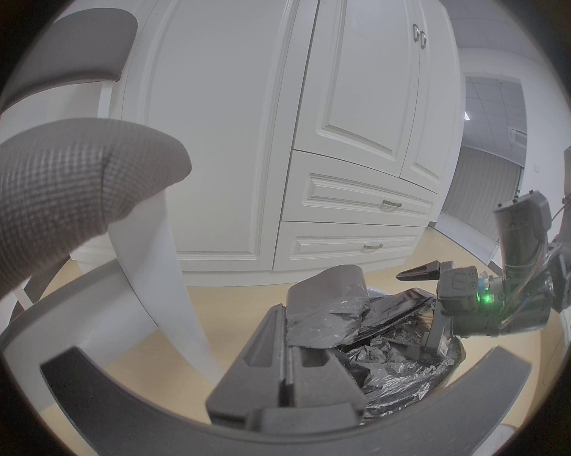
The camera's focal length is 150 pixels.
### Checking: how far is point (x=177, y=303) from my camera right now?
0.069 m

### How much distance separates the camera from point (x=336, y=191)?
0.406 m

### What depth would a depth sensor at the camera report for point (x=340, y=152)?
0.357 m

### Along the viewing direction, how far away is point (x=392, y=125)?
0.347 m

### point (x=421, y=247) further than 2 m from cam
No

